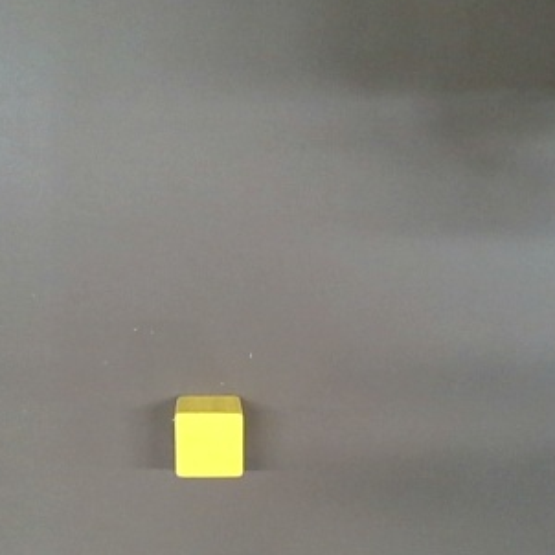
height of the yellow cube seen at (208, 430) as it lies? 53 mm
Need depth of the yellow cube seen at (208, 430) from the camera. 513 mm
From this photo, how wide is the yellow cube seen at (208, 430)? 49 mm
